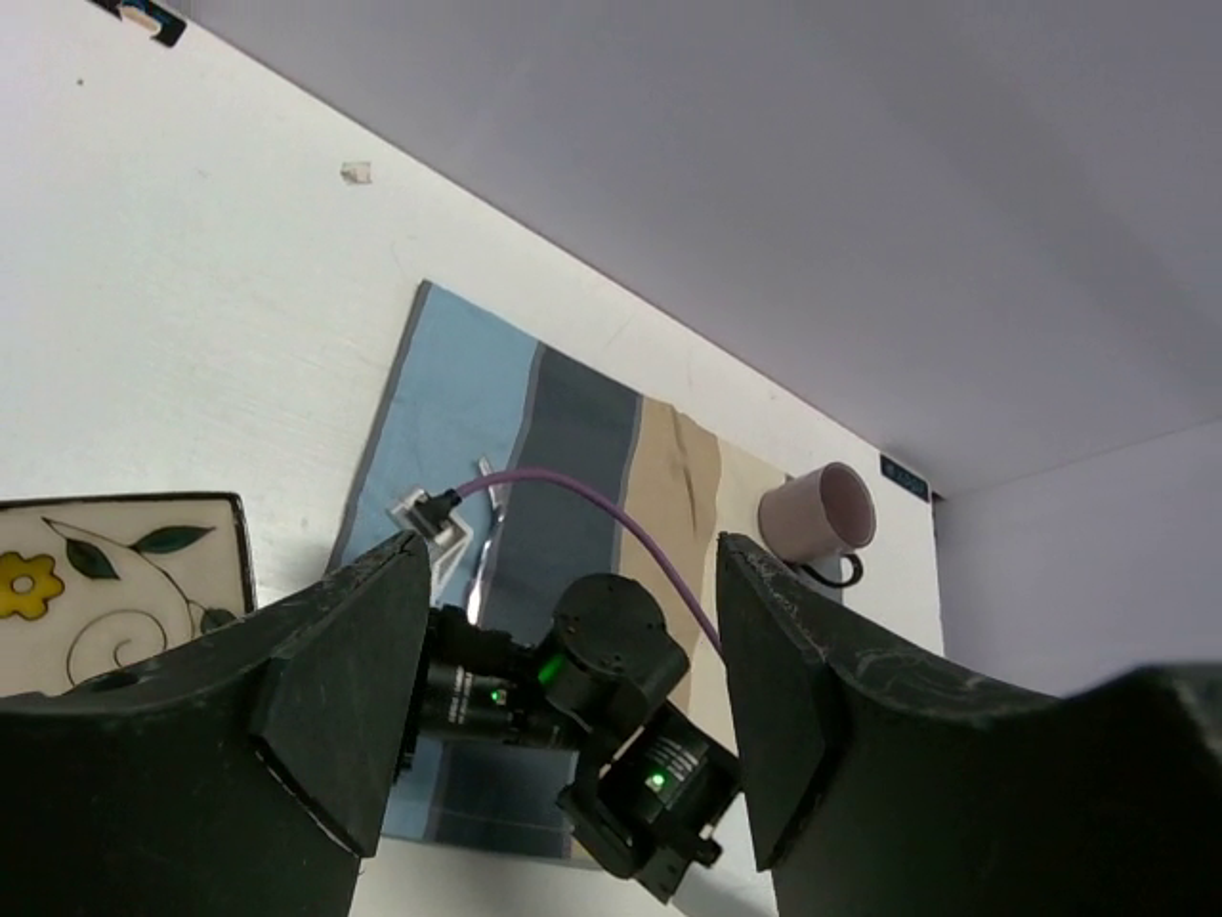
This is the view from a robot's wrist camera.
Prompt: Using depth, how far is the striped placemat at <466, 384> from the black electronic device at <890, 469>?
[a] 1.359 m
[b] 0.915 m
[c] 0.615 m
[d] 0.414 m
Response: [c] 0.615 m

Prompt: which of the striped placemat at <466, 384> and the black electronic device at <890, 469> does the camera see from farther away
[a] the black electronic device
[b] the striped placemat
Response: [a] the black electronic device

